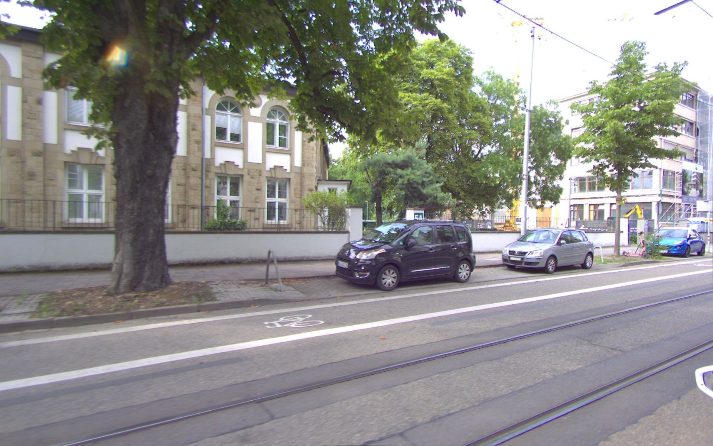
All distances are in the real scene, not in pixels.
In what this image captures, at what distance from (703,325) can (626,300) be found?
1770 mm

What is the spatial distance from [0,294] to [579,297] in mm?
10898

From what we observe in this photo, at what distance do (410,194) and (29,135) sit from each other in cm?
1702

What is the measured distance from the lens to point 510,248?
1251 centimetres

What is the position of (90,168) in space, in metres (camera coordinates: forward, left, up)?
(15.09, 11.09, 2.26)

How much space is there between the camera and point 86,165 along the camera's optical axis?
592 inches

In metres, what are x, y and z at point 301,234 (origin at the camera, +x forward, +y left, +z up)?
(12.82, 2.01, -0.30)

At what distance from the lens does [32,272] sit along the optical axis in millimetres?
8883

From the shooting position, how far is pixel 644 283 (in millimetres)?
9061

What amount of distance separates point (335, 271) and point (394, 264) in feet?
4.85

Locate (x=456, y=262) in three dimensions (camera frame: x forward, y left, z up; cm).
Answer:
(998, -266, -95)

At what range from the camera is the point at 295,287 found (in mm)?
8090

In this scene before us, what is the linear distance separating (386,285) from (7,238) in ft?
30.2

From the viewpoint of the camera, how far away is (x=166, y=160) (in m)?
6.95

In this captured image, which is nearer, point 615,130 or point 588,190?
point 615,130

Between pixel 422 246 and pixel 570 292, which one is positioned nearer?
pixel 570 292

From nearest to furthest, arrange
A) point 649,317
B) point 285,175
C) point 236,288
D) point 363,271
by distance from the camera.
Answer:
point 649,317 → point 236,288 → point 363,271 → point 285,175

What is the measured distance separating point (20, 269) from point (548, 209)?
255 ft

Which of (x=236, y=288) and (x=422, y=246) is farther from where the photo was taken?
(x=422, y=246)

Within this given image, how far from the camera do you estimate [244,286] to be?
7.75 m

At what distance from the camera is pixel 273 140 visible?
18668 mm

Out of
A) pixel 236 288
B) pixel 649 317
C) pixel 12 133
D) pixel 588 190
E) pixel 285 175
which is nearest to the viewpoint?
pixel 649 317

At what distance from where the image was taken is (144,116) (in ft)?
21.6
